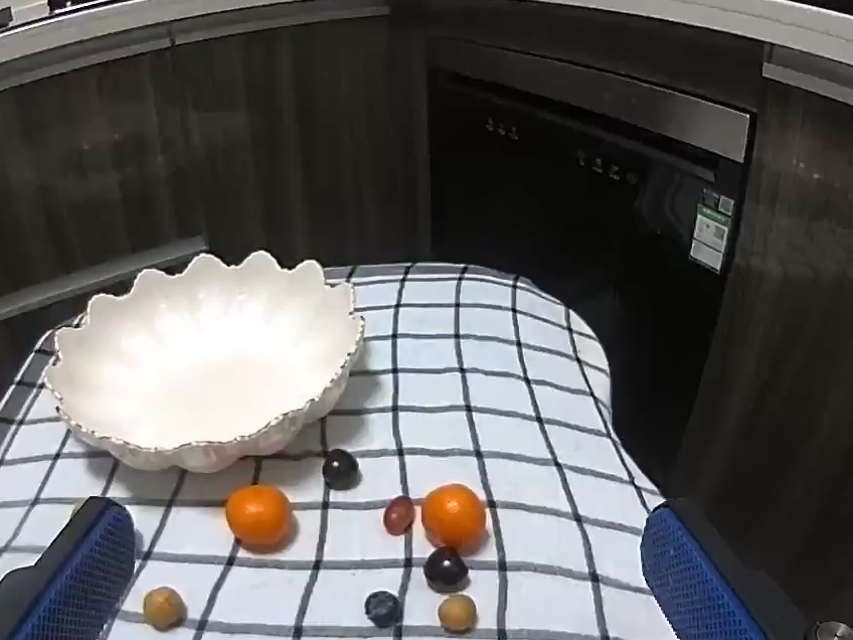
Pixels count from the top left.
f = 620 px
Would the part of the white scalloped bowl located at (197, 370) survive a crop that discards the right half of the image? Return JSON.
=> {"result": "yes"}
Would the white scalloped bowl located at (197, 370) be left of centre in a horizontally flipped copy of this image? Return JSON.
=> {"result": "no"}
